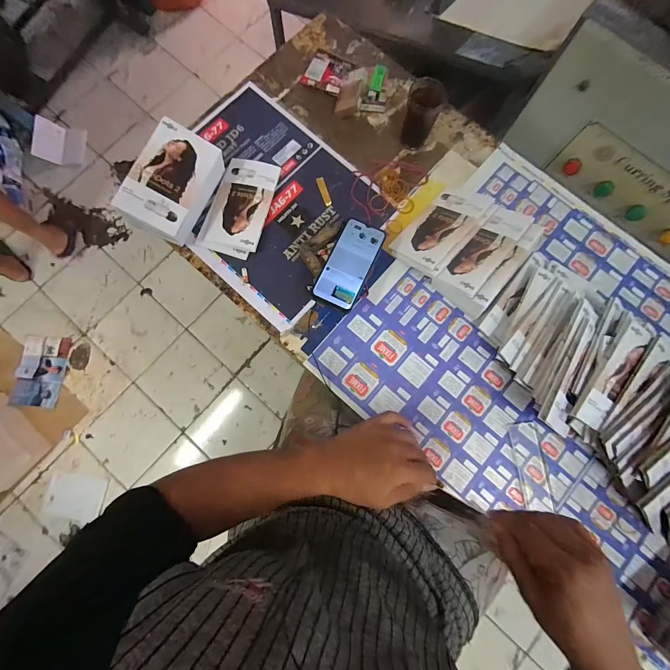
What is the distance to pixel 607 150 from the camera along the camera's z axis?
1.793ft

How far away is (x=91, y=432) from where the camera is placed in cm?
120.1

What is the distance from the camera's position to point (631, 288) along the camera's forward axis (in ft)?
1.834

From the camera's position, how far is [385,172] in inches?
23.25

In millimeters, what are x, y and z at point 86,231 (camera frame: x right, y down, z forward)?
(-1106, -459, 1319)

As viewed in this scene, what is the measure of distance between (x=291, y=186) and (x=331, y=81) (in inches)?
9.60

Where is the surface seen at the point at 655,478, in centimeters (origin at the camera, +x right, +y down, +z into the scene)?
(48.0, 21.6, 44.5)

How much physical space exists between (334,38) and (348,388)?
0.742m

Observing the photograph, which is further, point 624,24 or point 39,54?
point 39,54

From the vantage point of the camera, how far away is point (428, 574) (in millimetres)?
422

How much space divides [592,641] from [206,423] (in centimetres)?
121.4

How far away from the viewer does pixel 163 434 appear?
119.8cm

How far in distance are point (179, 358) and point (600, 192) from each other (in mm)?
1402

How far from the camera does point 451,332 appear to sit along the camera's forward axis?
0.542 meters

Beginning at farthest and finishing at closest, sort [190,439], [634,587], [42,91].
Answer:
[42,91]
[190,439]
[634,587]

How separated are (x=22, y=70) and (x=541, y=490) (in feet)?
7.724

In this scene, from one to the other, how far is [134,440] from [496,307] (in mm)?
1374

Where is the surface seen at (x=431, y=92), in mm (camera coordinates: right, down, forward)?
(166, -417, 510)

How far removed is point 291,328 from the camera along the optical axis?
21.02 inches

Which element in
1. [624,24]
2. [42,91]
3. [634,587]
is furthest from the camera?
[42,91]

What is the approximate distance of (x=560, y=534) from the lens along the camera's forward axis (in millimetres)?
285

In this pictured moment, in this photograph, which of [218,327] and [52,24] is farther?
[52,24]

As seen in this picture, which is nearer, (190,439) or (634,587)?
(634,587)
